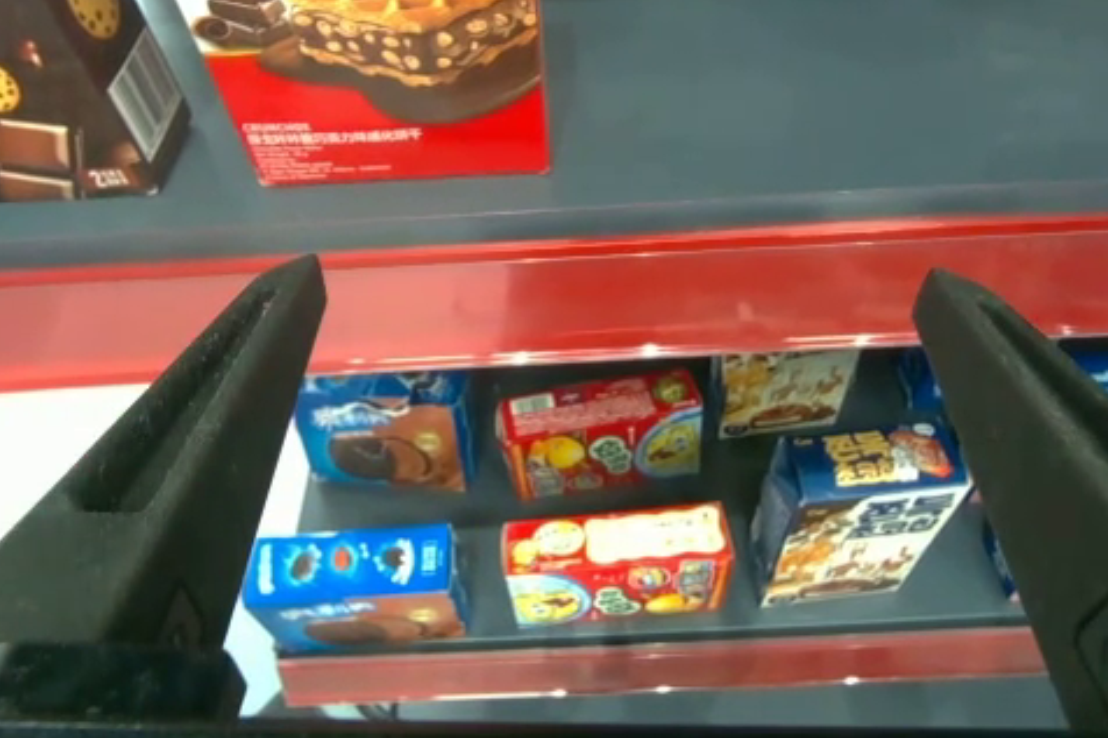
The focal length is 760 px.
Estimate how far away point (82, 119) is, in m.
0.216
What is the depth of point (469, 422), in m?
0.601
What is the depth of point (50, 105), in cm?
21.1
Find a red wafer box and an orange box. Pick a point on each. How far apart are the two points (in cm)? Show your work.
Red wafer box: pixel (592, 436), depth ≈ 54.6 cm
Orange box: pixel (608, 566), depth ≈ 48.3 cm
Offset in the image plane ≈ 7.5 cm
Depth offset = 54.6 - 48.3 = 6.3 cm
Distance = sqrt(offset in the image plane^2 + depth offset^2) = sqrt(7.5^2 + 6.3^2) = 9.8 cm
